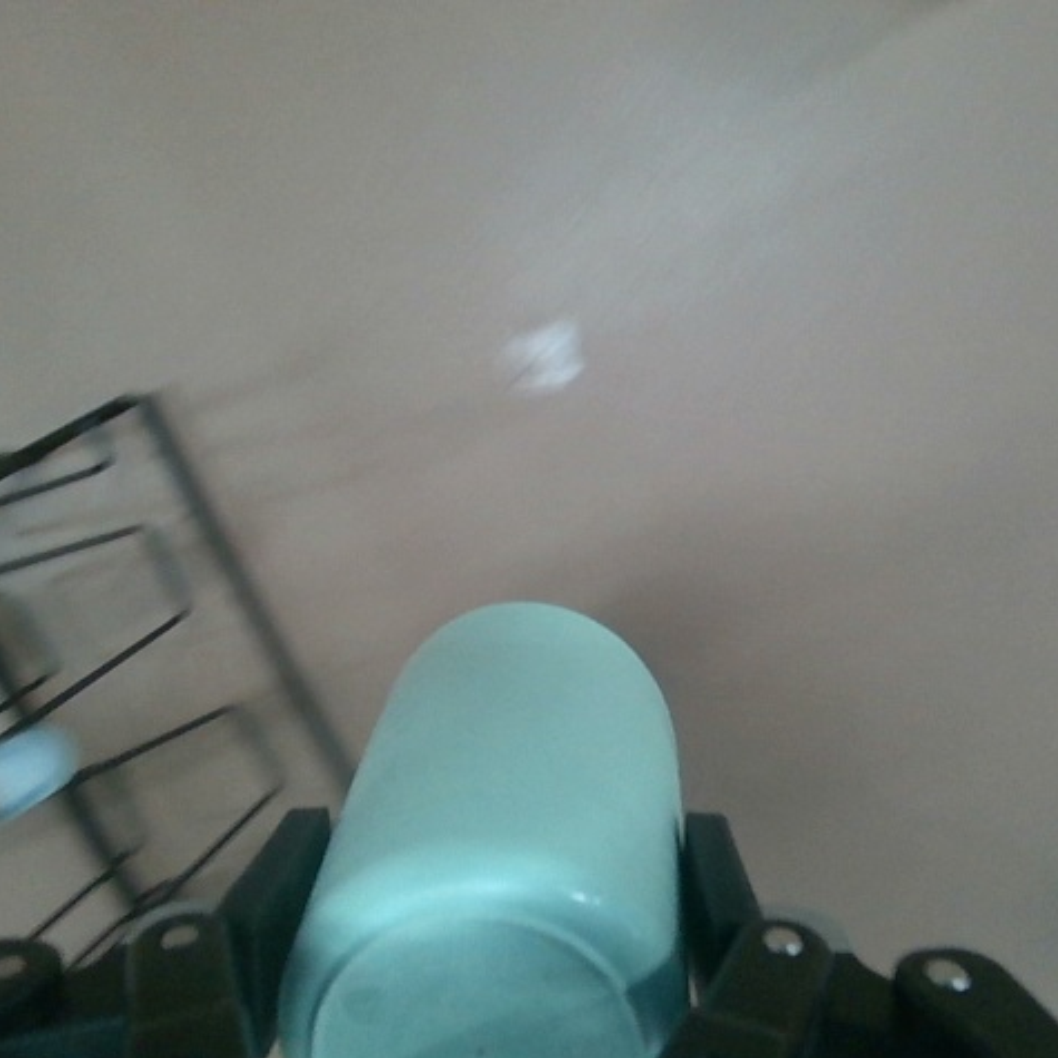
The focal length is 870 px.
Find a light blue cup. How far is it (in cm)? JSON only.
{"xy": [491, 923], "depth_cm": 11.2}
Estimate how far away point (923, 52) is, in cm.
32.4
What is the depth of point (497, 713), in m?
0.153
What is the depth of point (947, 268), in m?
0.336
